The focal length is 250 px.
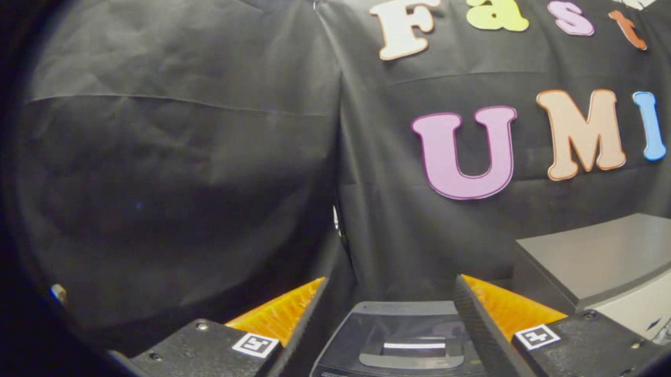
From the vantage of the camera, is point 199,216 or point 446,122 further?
point 446,122

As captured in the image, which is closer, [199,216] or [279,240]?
[199,216]

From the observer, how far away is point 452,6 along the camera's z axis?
1.413 feet

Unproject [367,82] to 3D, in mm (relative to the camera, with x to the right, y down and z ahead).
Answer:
(65, -281, 541)

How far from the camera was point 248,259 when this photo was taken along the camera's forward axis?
0.408 metres

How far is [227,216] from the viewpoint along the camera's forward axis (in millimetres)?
381

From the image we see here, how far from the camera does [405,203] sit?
542 mm

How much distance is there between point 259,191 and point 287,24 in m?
0.465

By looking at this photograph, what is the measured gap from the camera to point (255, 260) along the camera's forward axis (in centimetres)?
42.3

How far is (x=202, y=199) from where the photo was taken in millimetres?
338

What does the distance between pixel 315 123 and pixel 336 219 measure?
26.1 cm

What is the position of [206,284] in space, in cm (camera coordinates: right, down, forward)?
(-20.3, 16.4, 32.4)

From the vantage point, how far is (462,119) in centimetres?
46.8

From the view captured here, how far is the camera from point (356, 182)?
57.9 cm

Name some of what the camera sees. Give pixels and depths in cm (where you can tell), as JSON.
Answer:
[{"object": "booth wall", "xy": [186, 141], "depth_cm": 31.3}, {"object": "grey cabinet", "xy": [610, 266]}, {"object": "washing machine", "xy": [404, 370]}]

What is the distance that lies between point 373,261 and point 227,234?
0.344 m

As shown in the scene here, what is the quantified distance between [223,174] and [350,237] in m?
0.343
